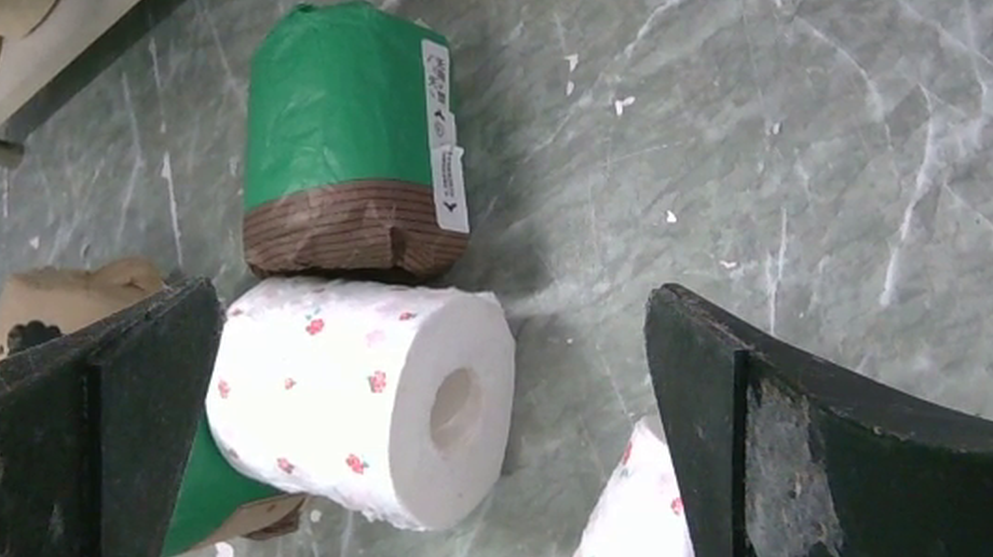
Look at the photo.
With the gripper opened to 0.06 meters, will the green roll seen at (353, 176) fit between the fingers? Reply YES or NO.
NO.
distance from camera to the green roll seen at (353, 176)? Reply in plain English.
The green roll seen at (353, 176) appears at a camera distance of 0.343 meters.
